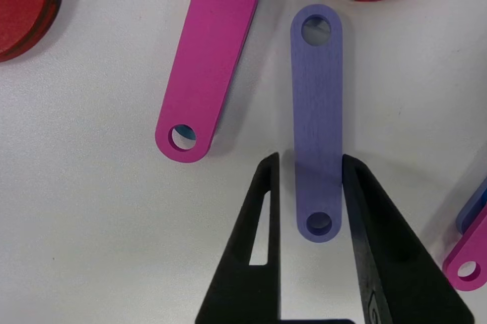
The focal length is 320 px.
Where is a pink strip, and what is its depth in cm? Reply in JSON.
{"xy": [218, 18], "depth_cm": 10.6}
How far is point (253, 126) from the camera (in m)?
0.12
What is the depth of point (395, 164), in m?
0.13
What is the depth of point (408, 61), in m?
0.12
